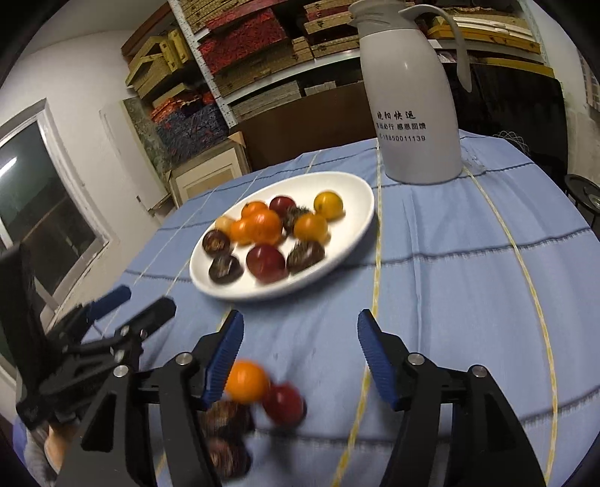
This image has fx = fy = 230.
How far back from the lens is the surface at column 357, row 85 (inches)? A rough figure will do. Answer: 32 in
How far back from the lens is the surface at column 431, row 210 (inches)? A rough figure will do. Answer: 10 in
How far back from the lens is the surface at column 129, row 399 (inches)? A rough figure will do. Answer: 2 in
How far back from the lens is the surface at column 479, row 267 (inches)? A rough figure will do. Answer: 7 in
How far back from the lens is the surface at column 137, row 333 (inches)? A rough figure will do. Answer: 4 in
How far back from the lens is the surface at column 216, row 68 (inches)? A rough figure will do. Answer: 31 in
